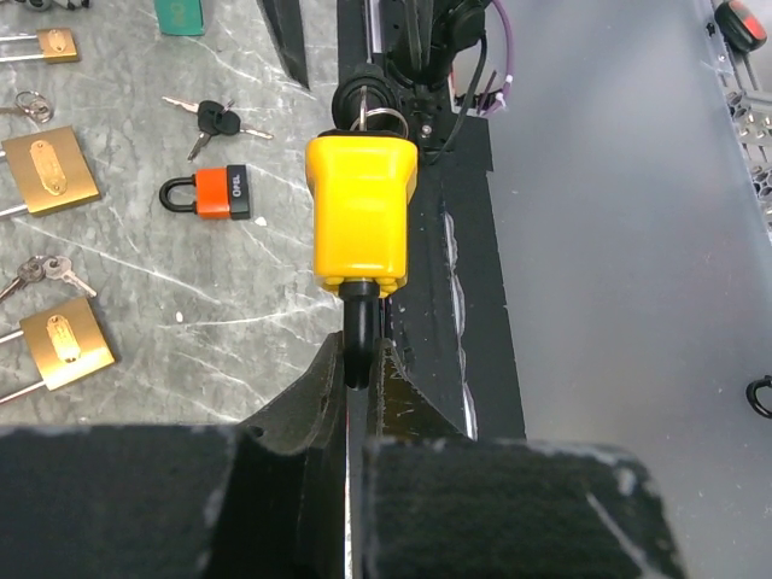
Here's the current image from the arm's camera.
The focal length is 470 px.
> Compare the depth of the brass padlock at (65, 338) and the orange padlock at (223, 186); which is closer to the camera?
A. the brass padlock B. the orange padlock
A
> Report the longest visible dimension of the orange padlock at (223, 186).
A. 376mm B. 127mm C. 74mm D. 218mm
C
> Would you mind estimating how wide the orange padlock at (223, 186) is?
A. 60mm B. 42mm C. 30mm D. 83mm
B
> Any idea how far the orange padlock at (223, 186) is from the brass padlock at (65, 338)?
A. 338mm B. 164mm C. 235mm D. 114mm
B
